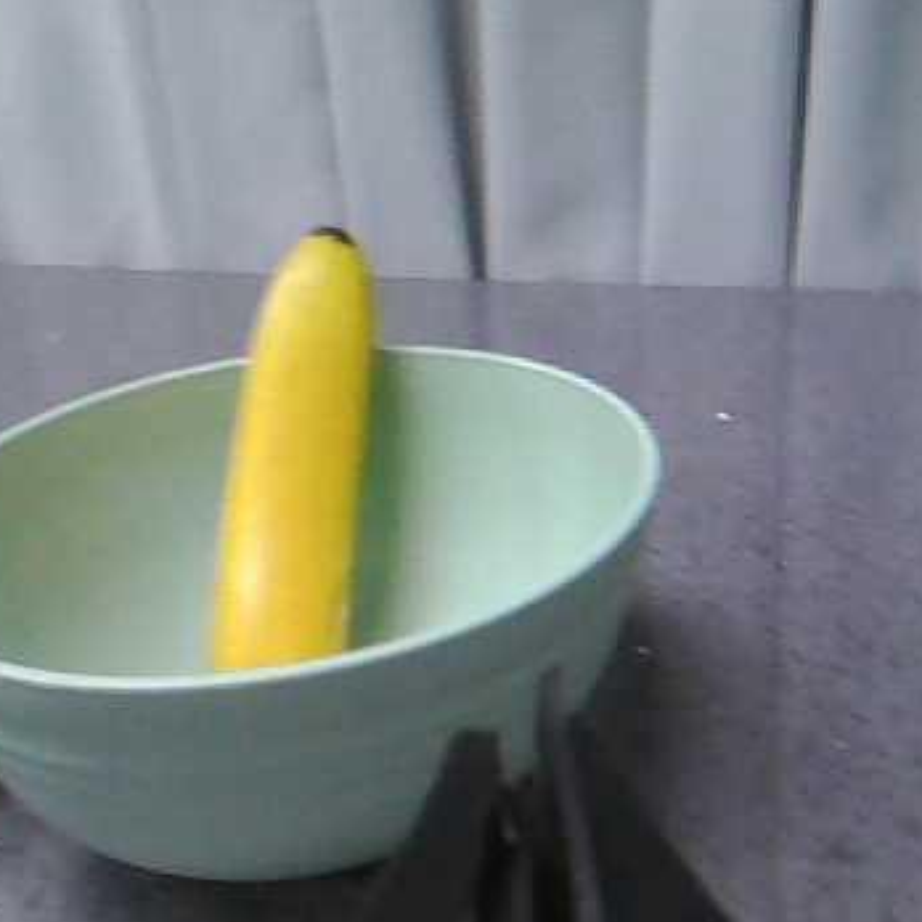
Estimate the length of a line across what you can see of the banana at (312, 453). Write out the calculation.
True size: about 4.1 cm
Edge pixels: (232, 445), (366, 459)
Size in pixels = sqrt((366 - 232)^2 + (459 - 445)^2) = 135 px
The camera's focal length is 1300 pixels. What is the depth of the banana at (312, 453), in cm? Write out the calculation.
Distance = focal length * true size / size in pixels = 1300 * 4.1 / 135 = 39.5 cm
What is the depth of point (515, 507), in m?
0.421
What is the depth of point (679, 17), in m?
0.733
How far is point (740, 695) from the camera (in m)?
0.407
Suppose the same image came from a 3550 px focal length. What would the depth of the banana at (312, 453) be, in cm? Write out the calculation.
Distance = focal length * true size / size in pixels = 3550 * 4.1 / 135 = 107.8 cm
